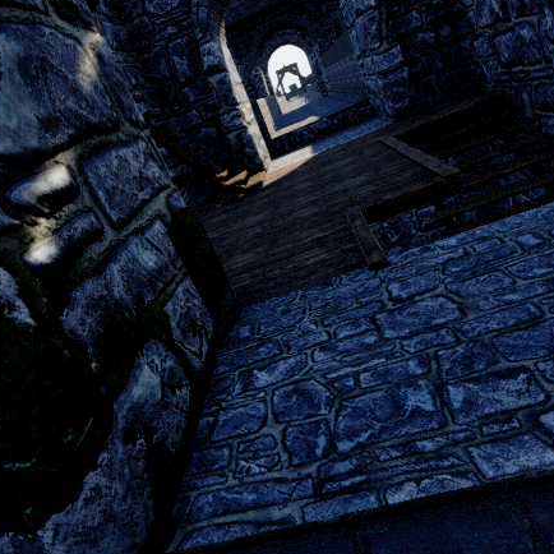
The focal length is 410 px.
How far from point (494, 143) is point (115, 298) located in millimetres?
8310

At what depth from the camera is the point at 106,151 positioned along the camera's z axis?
2258mm

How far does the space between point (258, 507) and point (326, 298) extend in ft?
5.31

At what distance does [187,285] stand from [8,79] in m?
1.50

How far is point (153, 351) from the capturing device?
2.08 m

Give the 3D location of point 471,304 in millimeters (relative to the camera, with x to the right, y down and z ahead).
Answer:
(1092, 149, 2337)

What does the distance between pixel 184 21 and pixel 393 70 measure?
419cm

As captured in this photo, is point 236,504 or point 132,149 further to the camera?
point 132,149

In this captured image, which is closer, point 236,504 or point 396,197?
point 236,504

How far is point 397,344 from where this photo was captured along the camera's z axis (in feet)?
7.47

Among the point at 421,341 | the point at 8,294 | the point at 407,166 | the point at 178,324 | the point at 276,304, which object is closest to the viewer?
the point at 8,294

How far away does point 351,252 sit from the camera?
354 cm

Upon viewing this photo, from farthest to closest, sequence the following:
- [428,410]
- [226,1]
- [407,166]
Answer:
[226,1], [407,166], [428,410]

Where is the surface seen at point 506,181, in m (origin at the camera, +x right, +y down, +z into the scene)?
(4.52, -1.89, 8.10)

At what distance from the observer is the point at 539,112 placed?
6101 mm

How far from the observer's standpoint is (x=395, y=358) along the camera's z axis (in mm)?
2184

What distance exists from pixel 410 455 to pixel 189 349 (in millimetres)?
1358

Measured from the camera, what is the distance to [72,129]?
1.99 meters

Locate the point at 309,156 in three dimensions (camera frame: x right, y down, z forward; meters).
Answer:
(0.71, -2.65, 8.82)

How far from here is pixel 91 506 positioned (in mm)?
1425

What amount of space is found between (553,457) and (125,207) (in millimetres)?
2213

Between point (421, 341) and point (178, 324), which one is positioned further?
point (178, 324)

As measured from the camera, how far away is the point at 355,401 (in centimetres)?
202
